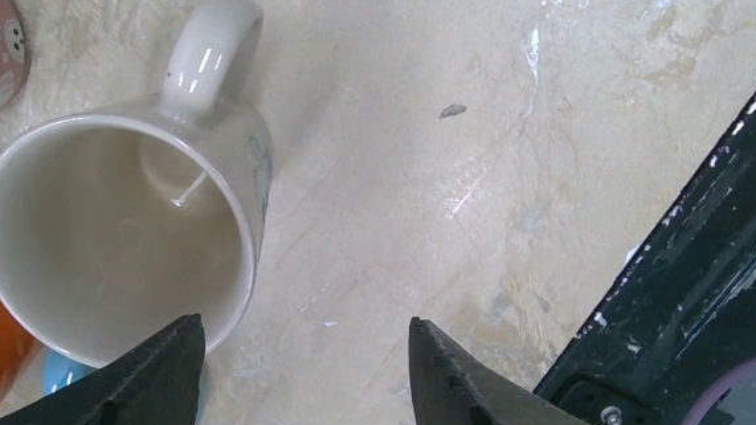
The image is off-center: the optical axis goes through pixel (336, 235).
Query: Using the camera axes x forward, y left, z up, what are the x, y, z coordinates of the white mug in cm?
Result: 21.2, 9.7, 1.2
